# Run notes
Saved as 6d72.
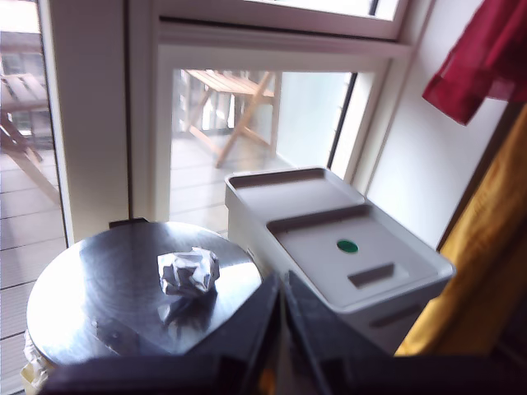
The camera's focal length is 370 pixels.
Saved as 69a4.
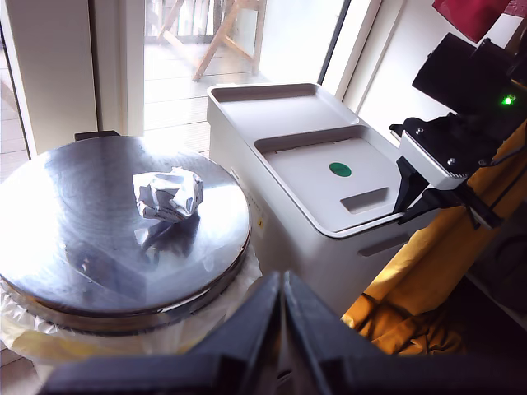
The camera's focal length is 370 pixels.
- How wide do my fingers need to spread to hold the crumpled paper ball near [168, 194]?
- Around 7.7 cm
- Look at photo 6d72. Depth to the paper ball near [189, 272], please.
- Around 44.6 cm
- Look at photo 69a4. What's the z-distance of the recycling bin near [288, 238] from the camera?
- Around 50.3 cm
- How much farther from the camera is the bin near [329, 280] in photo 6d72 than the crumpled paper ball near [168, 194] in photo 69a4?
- 11.1 cm
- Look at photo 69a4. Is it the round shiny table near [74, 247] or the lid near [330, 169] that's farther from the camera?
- The lid
